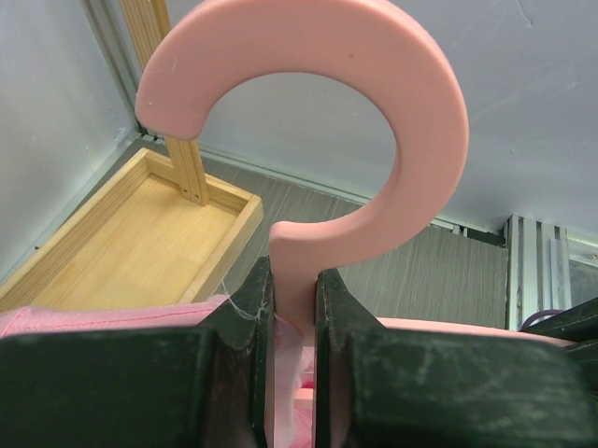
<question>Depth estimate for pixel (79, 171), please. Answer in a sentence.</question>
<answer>From the viewpoint of this photo, pixel (79, 171) is 25.3 in away.</answer>
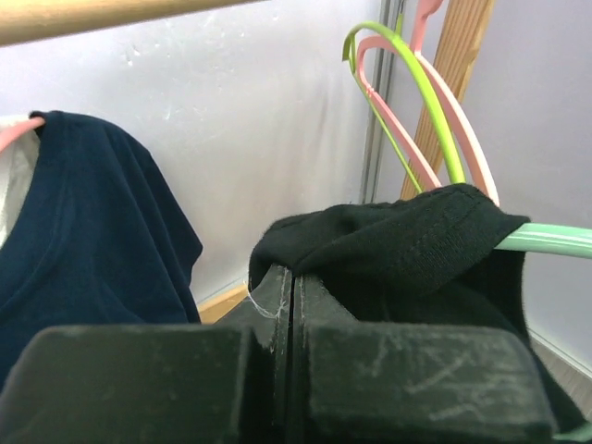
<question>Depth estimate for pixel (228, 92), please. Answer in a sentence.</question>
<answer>From the viewpoint of this photo, pixel (228, 92) is 21.0 in away.</answer>
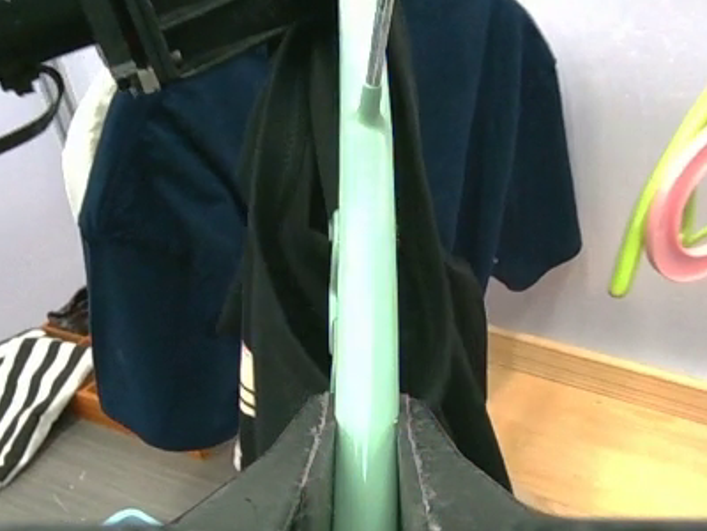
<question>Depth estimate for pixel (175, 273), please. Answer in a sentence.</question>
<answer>From the viewpoint of this photo, pixel (175, 273) is 20.8 in away.</answer>
